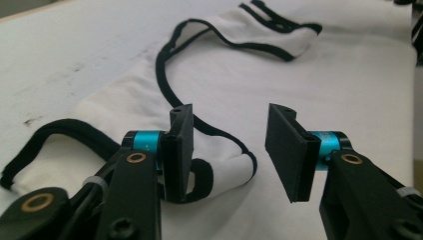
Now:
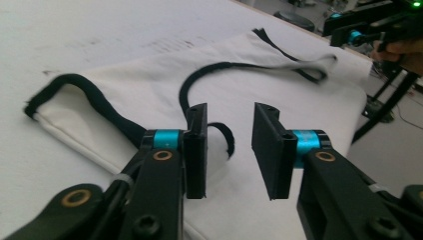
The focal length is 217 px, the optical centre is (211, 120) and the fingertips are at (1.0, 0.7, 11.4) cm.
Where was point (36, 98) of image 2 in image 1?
[10, 166]
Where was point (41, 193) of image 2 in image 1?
out of view
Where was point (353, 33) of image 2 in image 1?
out of view
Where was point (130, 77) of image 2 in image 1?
[117, 97]
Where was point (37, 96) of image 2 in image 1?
[11, 163]
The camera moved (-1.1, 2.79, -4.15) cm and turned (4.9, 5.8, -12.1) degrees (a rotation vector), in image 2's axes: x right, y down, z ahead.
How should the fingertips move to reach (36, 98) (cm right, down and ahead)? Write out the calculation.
Same point in image 1: (10, 166)
Lens distortion: small
With the camera's turn undone = (10, 166) rotated by (-4.9, -5.8, 12.1) degrees = (-47, 140)
Shift in x = -47 − 36 = -83 px
Pixels from centre = -47 − 211 = -258 px
Depth = (focal length × move right − pixels from centre × move ahead) / shift = (217 × (-1.1) − (-258) × (-4.15)) / (-83) = (-238.7 − 1070.7) / (-83) = -1309.4 / (-83) = 15.8 cm
Right of the camera ≈ -12.9 cm
Down from the camera ≈ -1.6 cm
From the fingertips = (right, down, depth) − fingertips = (-12.9, -1.6, 15.8) − (1.0, 0.7, 11.4) = (-13.9, -2.3, 4.4) cm
If I closed now, would that point be between the fingertips? no
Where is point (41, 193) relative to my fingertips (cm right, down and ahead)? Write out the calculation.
Same point in image 1: out of view, so can't triangulate
Depth by eye ≈ 12.6 cm
Right of the camera = (x − centre x) × depth / focal length = (41 − 211) × 12.6 / 217 = -9.9 cm
Down from the camera = (y − centre y) × depth / focal length = (193 − 120) × 12.6 / 217 = 4.2 cm
From the fingertips = (right, down, depth) − fingertips = (-9.9, 4.2, 12.6) − (1.0, 0.7, 11.4) = (-10.9, 3.5, 1.2) cm
If I closed now, would that point be between the fingertips? no
